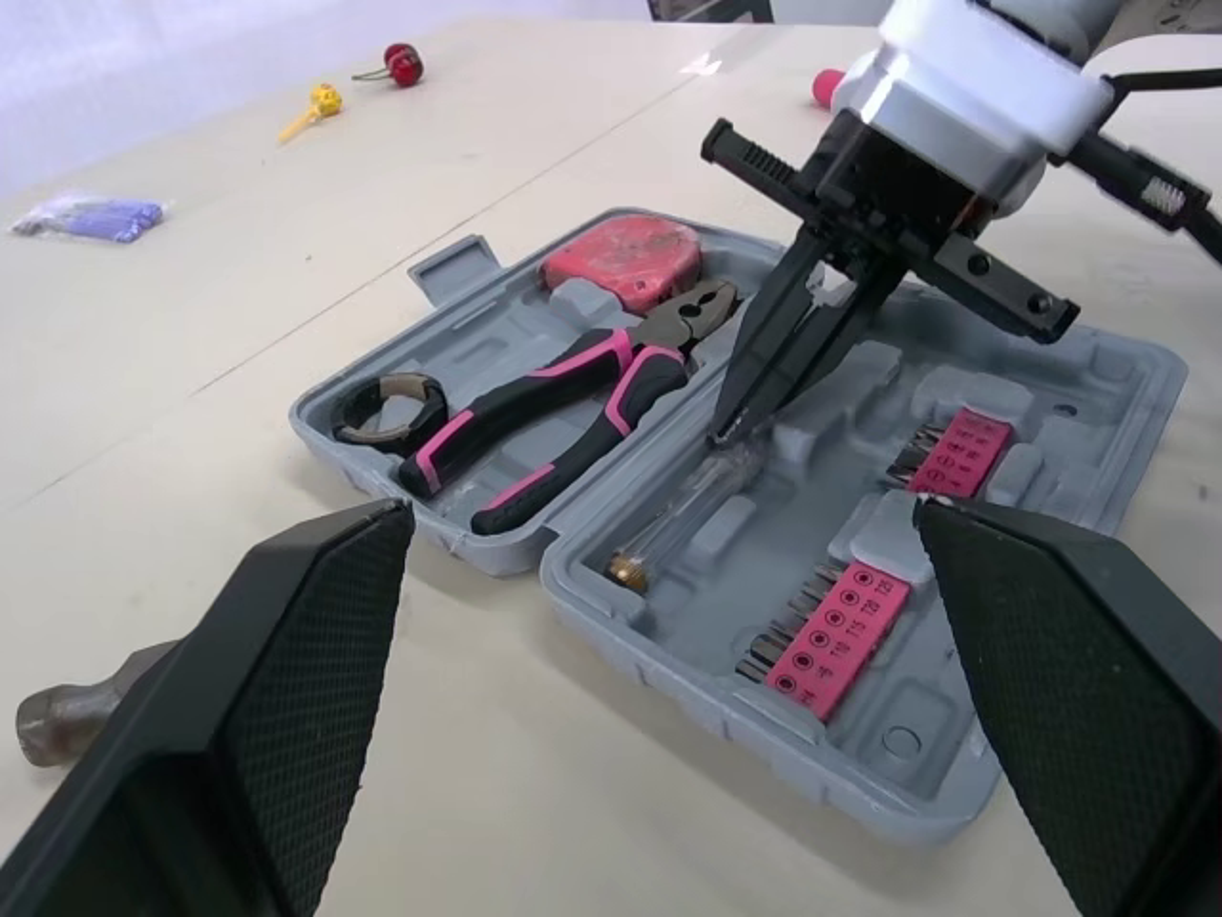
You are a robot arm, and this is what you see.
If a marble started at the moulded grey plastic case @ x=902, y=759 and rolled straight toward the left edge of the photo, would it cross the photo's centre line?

yes

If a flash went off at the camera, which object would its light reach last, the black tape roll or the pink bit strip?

the black tape roll

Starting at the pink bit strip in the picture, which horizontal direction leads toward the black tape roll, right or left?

left

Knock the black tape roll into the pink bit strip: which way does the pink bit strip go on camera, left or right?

right

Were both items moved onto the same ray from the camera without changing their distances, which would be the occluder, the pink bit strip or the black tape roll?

the pink bit strip

